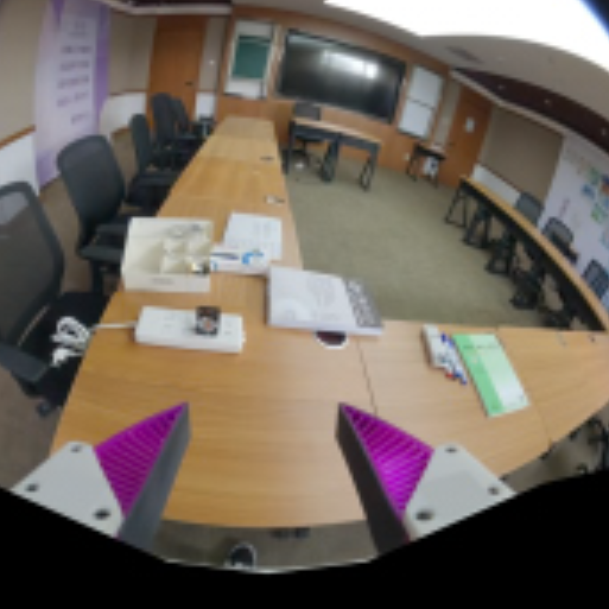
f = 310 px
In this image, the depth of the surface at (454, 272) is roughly 297cm.
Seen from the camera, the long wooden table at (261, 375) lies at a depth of 60cm.
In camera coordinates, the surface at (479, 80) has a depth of 421cm.
